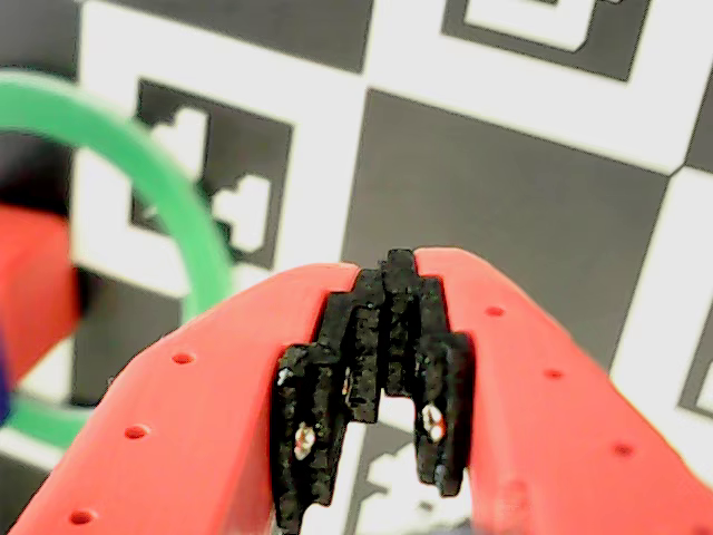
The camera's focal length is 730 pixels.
When the point at (310, 89) and the point at (654, 22) are compared by camera distance, the farther is the point at (310, 89).
Seen from the camera, the point at (520, 32) lies at a depth of 15.2 cm.
The distance from the camera to the point at (514, 31) is 15.2 cm.
